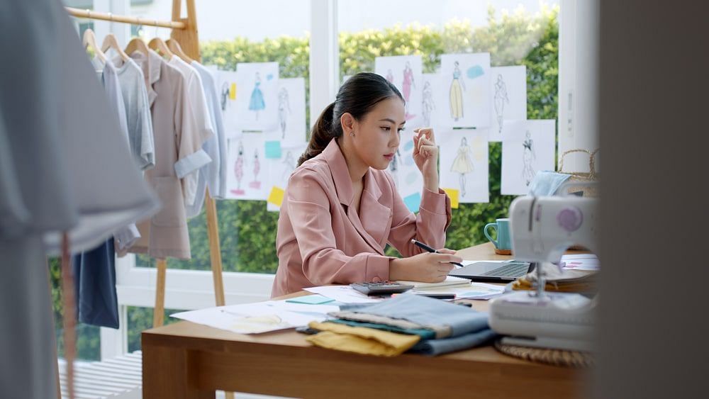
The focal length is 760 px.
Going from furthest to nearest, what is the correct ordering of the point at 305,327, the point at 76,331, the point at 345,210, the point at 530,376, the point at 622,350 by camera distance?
the point at 76,331, the point at 345,210, the point at 305,327, the point at 530,376, the point at 622,350

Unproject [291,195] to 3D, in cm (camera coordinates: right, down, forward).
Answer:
(-18, -1, 219)

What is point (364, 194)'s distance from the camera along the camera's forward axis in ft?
8.04

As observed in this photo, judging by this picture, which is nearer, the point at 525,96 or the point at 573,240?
the point at 573,240

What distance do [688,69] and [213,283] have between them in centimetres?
357

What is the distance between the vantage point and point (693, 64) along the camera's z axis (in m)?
0.51

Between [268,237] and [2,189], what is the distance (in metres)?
3.15

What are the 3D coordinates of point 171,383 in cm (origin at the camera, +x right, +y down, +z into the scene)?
(-30, 31, 126)

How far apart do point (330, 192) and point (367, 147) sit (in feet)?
0.81

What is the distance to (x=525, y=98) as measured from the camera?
11.2ft

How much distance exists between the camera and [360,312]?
1274mm

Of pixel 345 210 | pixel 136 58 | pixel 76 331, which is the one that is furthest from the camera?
pixel 76 331

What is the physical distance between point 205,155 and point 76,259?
666 mm

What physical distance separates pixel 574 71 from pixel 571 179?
874 millimetres

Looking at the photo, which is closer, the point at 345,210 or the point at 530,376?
the point at 530,376

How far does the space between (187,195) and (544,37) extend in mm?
1705

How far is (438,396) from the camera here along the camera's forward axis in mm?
1125

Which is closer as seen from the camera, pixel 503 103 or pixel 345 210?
pixel 345 210

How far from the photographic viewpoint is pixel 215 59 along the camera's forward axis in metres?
3.87

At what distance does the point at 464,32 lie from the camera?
3.47 meters

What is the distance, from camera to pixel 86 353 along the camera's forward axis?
4273 mm

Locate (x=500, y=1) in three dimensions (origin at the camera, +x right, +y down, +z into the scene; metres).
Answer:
(0.66, -0.89, 3.41)

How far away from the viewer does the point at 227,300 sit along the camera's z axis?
3.84 m
